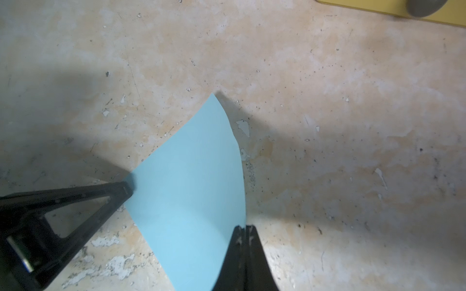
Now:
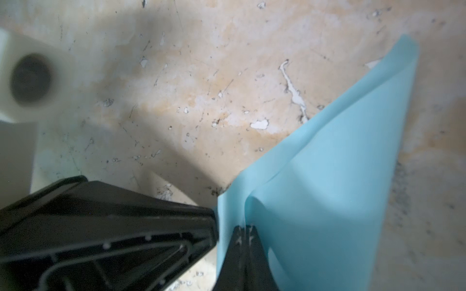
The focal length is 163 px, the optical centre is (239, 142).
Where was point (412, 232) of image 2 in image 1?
[258, 194]
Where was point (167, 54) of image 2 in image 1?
[126, 109]
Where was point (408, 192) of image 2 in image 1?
[255, 176]
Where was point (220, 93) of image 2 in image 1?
[165, 134]
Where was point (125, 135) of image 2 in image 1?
[84, 166]
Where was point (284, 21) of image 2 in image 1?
[200, 99]
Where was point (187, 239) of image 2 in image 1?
moved
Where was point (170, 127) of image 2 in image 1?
[128, 156]
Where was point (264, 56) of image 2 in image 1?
[190, 115]
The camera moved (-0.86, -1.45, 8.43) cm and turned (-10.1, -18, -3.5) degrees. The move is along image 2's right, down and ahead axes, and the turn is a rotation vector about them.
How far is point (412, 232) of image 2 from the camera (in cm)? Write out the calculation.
Match in image 1: (258, 194)
Lens distortion: small, but non-square pixels can throw off triangulation
Estimated depth: about 7.1 cm
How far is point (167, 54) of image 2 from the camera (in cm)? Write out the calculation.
Match in image 1: (126, 109)
Lens distortion: small, but non-square pixels can throw off triangulation
Estimated depth: about 12.5 cm
